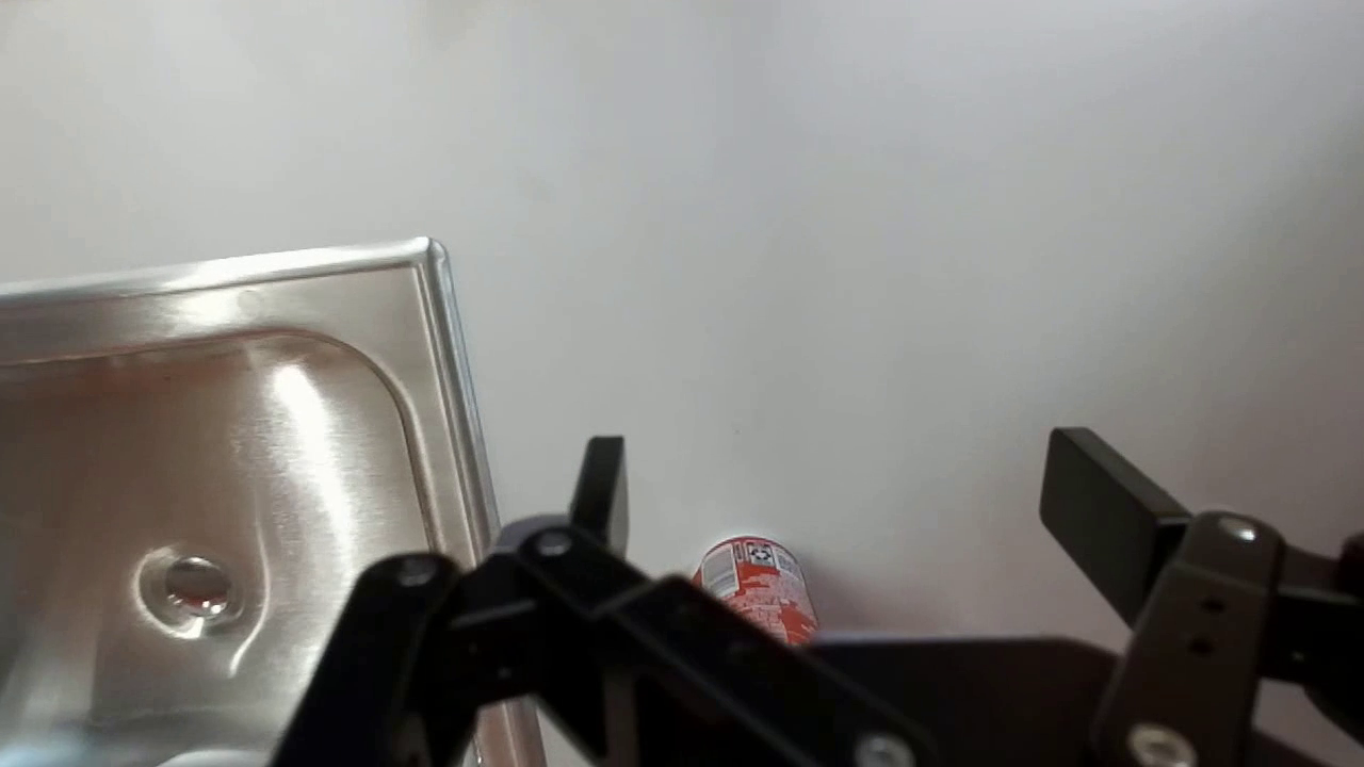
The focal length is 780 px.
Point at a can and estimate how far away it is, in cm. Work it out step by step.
Location: (750, 576)
Endpoints: (712, 548), (816, 615)
Size in pixels = √((816 - 712)² + (615 - 548)²) = 124 px
Physical size ≈ 6.0 cm
Depth = focal length · physical size / size in pixels = 780 · 6.0 / 124 = 37.7 cm
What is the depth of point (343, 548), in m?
0.471
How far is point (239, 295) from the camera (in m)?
0.339
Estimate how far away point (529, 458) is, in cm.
36.8
